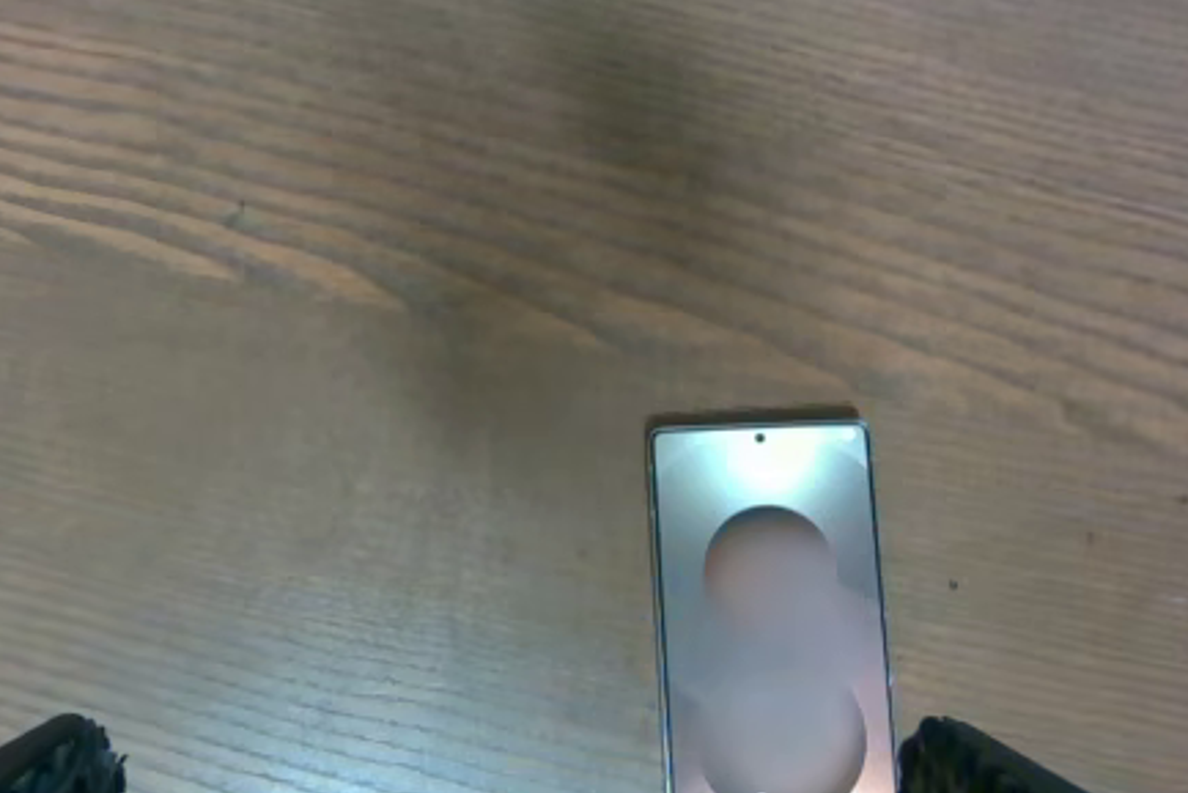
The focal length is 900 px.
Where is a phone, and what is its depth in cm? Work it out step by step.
Pixel: (761, 478)
Endpoints: (659, 671), (886, 658)
Size in the image = √((886 - 659)² + (671 - 658)²) = 227 px
True size ≈ 7.7 cm
Depth = focal length · true size / size in the image = 900 · 7.7 / 227 = 30.5 cm
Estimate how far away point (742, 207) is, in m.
0.327
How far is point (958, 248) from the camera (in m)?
0.328
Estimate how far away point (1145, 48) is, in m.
0.341
